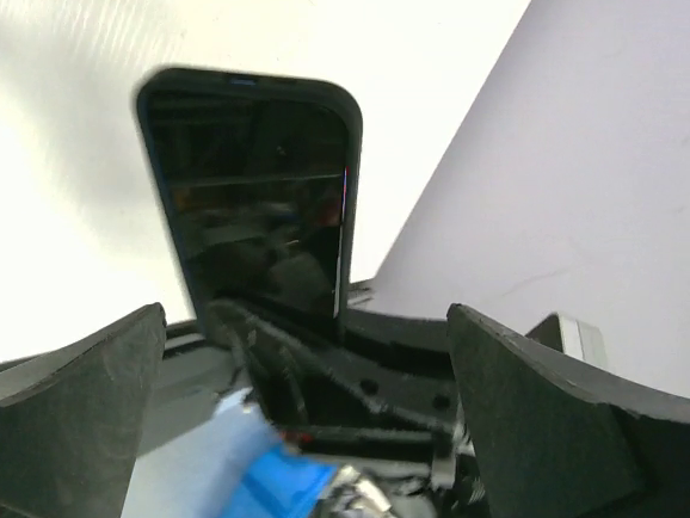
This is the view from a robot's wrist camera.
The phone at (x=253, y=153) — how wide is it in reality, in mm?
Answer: 72 mm
